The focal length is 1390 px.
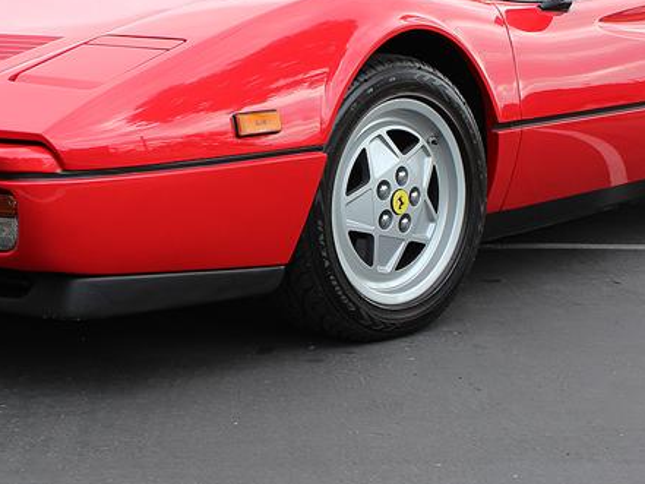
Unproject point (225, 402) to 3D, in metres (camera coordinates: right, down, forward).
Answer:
(-0.21, 0.34, 2.97)

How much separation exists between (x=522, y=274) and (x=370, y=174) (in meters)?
1.11

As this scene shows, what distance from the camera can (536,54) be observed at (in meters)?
3.72

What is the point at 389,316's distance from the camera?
3.40 m

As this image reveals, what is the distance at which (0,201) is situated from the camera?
2.62m

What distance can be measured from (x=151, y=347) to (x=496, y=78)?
1.12 metres

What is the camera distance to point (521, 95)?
3.64 m

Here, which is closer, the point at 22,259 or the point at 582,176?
the point at 22,259

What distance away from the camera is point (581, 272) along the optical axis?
4366 mm

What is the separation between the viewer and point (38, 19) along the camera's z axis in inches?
127

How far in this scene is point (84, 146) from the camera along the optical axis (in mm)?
2645

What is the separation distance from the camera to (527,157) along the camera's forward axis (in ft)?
12.2

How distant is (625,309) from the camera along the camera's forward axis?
154 inches

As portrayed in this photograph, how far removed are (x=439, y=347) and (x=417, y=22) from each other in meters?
0.80

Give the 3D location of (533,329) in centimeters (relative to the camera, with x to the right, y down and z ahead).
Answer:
(55, 23, 366)

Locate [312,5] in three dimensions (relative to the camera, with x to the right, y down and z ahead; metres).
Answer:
(-0.02, -0.55, 3.17)

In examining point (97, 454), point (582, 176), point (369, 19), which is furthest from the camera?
point (582, 176)

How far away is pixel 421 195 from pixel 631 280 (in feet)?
3.58

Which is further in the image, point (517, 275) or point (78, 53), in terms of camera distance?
point (517, 275)

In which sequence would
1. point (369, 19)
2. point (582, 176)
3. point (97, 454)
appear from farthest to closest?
point (582, 176), point (369, 19), point (97, 454)

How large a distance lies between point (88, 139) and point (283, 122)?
485mm

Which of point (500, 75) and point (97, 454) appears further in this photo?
point (500, 75)

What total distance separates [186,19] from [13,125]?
578mm
